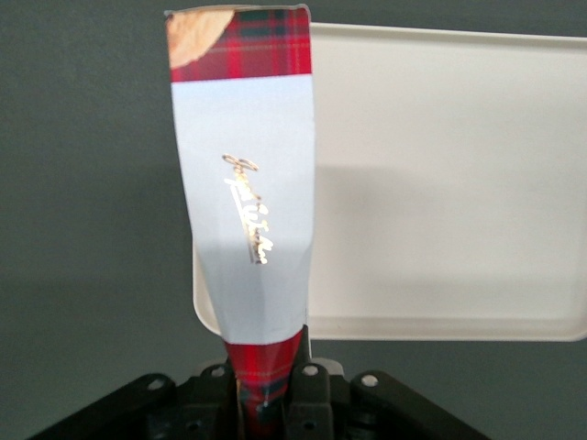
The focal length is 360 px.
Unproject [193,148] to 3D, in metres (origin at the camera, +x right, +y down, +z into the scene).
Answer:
(-0.027, -0.020, 0.093)

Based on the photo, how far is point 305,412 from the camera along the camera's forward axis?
8.8cm

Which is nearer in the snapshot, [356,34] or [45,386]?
[356,34]

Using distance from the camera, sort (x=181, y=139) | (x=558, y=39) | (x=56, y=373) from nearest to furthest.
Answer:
(x=181, y=139) < (x=558, y=39) < (x=56, y=373)

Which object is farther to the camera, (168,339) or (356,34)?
(168,339)

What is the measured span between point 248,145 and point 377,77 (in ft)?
0.840

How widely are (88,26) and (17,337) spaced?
282mm

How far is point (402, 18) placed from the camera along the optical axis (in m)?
0.304

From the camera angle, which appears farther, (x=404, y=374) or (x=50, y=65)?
(x=404, y=374)

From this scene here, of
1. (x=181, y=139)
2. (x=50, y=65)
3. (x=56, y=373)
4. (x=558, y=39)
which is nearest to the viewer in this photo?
(x=181, y=139)

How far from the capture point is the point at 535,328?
355mm

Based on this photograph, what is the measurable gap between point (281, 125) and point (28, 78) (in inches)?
12.19

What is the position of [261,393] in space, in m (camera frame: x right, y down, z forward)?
(-0.010, 0.051, 0.107)

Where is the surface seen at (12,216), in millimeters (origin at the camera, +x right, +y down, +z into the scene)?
(-247, -7, 308)

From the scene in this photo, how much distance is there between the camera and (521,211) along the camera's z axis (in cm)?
33.5

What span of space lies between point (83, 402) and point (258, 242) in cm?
35.2

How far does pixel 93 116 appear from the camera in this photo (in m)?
0.300

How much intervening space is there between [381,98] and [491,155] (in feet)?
0.379

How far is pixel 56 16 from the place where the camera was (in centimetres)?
28.7

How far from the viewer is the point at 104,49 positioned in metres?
0.292

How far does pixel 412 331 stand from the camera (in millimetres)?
348

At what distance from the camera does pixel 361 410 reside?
0.103 m

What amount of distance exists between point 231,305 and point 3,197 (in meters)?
0.313
